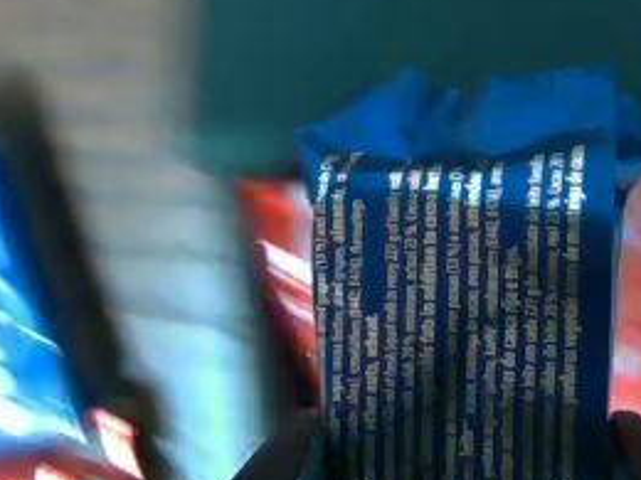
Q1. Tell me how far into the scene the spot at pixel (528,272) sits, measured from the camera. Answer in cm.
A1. 7.9

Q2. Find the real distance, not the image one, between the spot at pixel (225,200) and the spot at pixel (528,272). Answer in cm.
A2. 13.9

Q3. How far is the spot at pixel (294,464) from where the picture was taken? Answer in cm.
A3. 8.1

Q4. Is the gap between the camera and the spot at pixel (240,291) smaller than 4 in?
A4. nope

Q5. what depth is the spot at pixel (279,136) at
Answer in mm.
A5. 117

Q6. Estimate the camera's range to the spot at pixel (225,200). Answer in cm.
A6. 21.0

